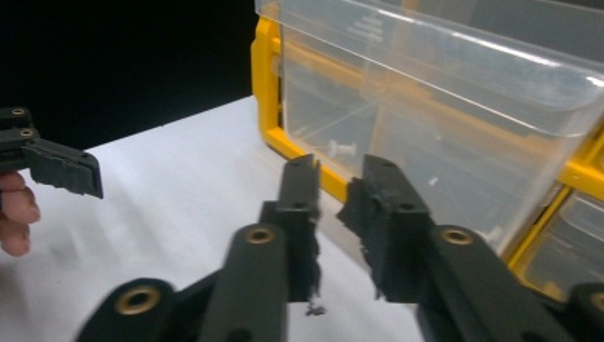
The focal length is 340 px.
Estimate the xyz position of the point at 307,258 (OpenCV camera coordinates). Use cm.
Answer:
(0.1, 2.0, 7.8)

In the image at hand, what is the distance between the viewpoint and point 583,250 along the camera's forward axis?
18.6cm

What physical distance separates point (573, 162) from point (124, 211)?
1.047 feet

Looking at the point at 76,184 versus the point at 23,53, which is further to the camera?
the point at 23,53

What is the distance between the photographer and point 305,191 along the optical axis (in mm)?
84

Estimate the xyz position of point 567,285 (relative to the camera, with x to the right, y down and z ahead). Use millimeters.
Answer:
(161, 69, 201)

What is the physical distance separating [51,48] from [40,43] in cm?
1.2

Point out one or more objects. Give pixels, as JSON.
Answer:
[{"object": "drawer", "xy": [456, 97]}]

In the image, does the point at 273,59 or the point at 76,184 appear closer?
the point at 76,184

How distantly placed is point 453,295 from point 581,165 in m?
0.160

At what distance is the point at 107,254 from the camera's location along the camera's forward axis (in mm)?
255

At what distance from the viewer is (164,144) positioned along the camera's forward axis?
0.367 metres

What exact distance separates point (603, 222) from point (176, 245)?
10.62 inches

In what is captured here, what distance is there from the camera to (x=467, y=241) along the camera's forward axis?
0.069 metres

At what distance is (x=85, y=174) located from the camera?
172 millimetres

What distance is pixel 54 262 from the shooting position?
24.8 centimetres

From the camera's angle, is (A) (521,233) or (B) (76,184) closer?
(B) (76,184)

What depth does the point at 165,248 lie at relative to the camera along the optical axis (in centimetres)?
26.2
